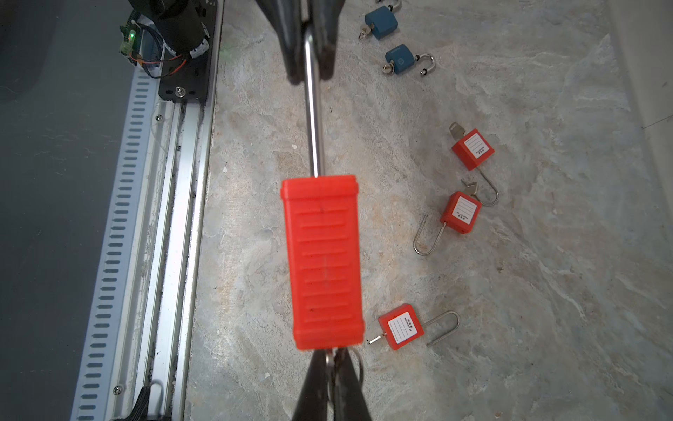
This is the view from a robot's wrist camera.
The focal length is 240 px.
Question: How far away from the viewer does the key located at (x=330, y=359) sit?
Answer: 0.084 metres

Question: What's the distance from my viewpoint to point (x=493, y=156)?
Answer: 0.380 metres

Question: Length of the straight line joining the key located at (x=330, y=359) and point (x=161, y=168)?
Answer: 0.385 metres

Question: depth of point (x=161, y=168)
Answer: 0.353 metres

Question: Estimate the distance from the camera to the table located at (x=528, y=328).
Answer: 0.331 metres

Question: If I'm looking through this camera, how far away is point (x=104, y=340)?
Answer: 0.307 metres

